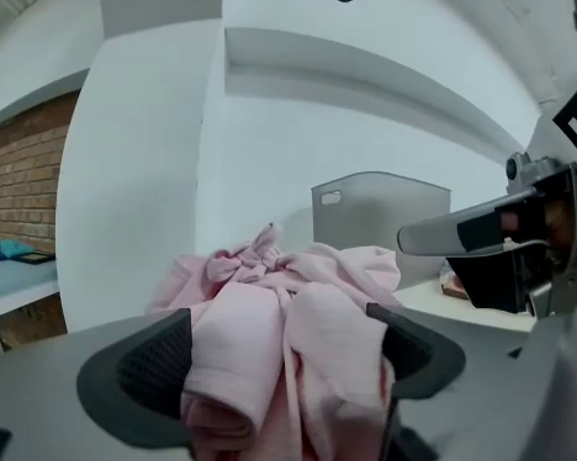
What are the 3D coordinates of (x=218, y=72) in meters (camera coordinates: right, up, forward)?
(-0.186, 0.430, 0.388)

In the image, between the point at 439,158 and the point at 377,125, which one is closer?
the point at 377,125

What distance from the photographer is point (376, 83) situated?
58.6cm

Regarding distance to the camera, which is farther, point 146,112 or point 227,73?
point 227,73

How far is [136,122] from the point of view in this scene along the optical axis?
0.297 m

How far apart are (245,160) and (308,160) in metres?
0.198

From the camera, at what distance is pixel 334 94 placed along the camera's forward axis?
58.0 centimetres

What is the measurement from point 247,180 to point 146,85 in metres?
0.368

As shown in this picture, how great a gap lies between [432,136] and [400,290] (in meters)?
0.766

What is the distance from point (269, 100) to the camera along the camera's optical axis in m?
0.534

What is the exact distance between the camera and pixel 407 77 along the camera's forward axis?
0.517 metres

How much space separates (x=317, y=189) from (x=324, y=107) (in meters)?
0.345

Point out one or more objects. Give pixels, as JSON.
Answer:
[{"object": "pink clothes", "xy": [290, 388]}]

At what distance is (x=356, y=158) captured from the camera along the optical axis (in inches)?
23.79

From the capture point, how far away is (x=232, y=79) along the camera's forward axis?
0.503 meters

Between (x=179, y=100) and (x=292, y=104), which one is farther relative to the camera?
(x=292, y=104)

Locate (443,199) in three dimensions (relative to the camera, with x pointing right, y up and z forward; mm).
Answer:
(393, 75, 394)

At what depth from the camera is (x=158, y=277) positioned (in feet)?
1.056
